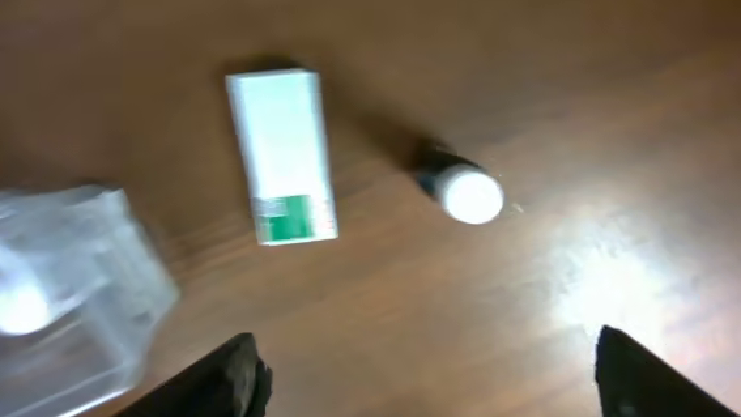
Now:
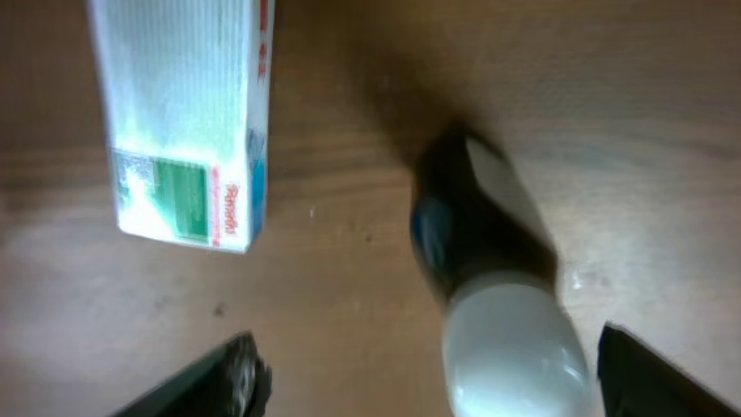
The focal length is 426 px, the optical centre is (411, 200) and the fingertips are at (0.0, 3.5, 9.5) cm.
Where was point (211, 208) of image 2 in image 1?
[312, 217]
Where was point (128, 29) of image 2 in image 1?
[261, 129]
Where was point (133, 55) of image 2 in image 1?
[265, 144]
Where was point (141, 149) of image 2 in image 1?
[274, 194]
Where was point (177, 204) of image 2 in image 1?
[293, 220]
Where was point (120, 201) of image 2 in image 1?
[263, 227]
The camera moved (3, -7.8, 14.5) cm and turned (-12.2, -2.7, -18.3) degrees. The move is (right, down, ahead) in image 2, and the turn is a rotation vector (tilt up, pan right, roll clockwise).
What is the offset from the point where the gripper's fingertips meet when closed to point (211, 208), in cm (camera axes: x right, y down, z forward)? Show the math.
Match in image 1: (312, 217)
Lens distortion: small
Without the rotation = (312, 217) rotated by (12.2, 2.7, 18.3) degrees = (345, 98)
Disparity in x = 345 - 211 = 134 px
Pixels from centre = 345 - 411 = -66 px
Depth = (focal length * move right - pixels from centre * move ahead) / disparity = (426 * 3 - (-66) * 14.5) / 134 = (1278 - (-957)) / 134 = 2235 / 134 = 16.7 cm
Right of the camera = (x - centre x) * depth / focal length = (211 - 411) * 16.7 / 426 = -7.8 cm
Down from the camera = (y - centre y) * depth / focal length = (208 - 200) * 16.7 / 426 = 0.3 cm
From the fingertips = (right, down, depth) - fingertips = (-7.8, 0.3, 16.7) - (0.0, 3.5, 9.5) = (-7.8, -3.2, 7.2) cm
Would closing now pinch that exact spot? no
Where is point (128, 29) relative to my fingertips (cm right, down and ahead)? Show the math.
Match in image 1: (261, 129)
Lens distortion: small
Without the rotation = (261, 129) rotated by (12.2, 2.7, 18.3) degrees = (319, -10)
Disparity in x = 319 - 128 = 191 px
Pixels from centre = 319 - 411 = -92 px
Depth = (focal length * move right - pixels from centre * move ahead) / disparity = (426 * 3 - (-92) * 14.5) / 191 = (1278 - (-1334)) / 191 = 2612 / 191 = 13.7 cm
Right of the camera = (x - centre x) * depth / focal length = (128 - 411) * 13.7 / 426 = -9.1 cm
Down from the camera = (y - centre y) * depth / focal length = (29 - 200) * 13.7 / 426 = -5.5 cm
From the fingertips = (right, down, depth) - fingertips = (-9.1, -5.5, 13.7) - (0.0, 3.5, 9.5) = (-9.1, -9.0, 4.2) cm
Would closing now pinch that exact spot? no
